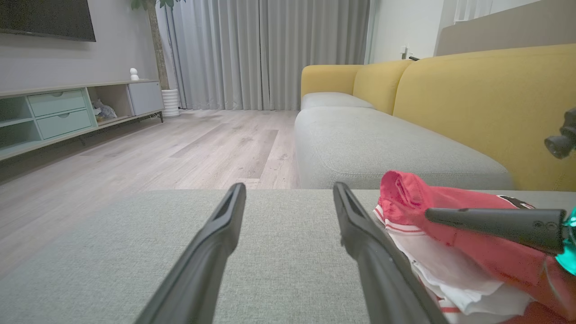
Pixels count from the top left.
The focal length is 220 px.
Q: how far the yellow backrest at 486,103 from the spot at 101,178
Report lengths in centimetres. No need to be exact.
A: It's about 188 cm.
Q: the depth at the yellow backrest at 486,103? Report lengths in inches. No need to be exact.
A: Somewhere near 29 in.
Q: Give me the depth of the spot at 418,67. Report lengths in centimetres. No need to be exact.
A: The camera is 124 cm from the spot at 418,67.
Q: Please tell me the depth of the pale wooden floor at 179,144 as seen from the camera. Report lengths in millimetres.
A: Depth: 1862 mm.
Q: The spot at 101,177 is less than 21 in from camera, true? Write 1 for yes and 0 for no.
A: 0
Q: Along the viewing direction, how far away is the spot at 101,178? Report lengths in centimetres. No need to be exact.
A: Estimated at 126 cm.
